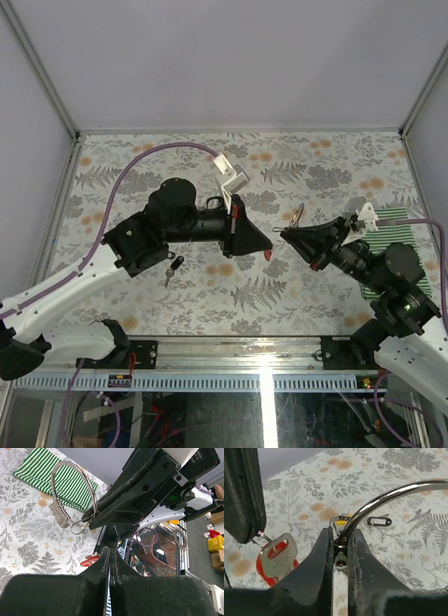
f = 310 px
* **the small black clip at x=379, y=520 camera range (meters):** 0.597
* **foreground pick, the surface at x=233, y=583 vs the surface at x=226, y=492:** surface at x=226, y=492
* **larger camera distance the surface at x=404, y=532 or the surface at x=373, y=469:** surface at x=373, y=469
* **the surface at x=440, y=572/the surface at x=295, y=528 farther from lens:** surface at x=295, y=528
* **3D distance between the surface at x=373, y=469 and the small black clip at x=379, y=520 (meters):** 0.180
